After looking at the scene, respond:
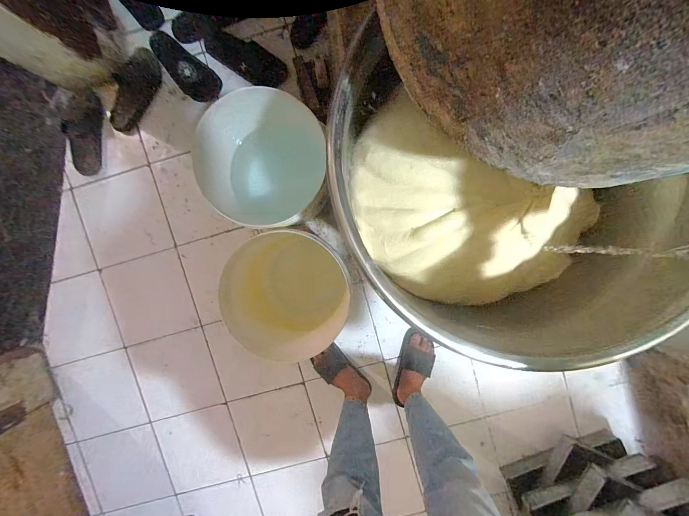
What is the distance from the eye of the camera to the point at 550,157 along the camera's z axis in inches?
8.63

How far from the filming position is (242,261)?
2.399 feet

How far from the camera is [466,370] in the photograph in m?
1.065

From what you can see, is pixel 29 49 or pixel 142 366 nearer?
pixel 29 49

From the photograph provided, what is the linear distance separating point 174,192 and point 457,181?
0.893 m

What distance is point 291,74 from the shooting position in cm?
96.3

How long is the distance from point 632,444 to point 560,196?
110.5 cm

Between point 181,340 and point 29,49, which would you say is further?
point 181,340

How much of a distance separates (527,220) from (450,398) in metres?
0.815

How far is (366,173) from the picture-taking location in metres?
0.512

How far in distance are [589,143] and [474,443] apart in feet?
3.959

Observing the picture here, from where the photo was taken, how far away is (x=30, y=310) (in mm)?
962

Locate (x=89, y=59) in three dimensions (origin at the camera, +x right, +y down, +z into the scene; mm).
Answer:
(-702, -547, 816)

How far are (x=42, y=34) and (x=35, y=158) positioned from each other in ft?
1.220

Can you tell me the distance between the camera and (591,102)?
0.500ft

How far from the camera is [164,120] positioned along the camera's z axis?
0.924 meters

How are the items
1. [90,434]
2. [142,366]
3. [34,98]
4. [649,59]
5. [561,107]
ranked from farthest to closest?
[90,434], [142,366], [34,98], [561,107], [649,59]

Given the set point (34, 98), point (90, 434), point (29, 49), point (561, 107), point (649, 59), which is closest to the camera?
point (649, 59)

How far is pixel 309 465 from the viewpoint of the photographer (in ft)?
4.062

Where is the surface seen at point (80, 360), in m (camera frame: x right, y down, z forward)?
(-0.917, 0.355, 1.028)

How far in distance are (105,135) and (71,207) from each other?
0.829ft

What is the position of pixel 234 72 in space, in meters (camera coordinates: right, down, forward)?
(-0.350, -0.594, 0.946)

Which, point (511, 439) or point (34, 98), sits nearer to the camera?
point (34, 98)
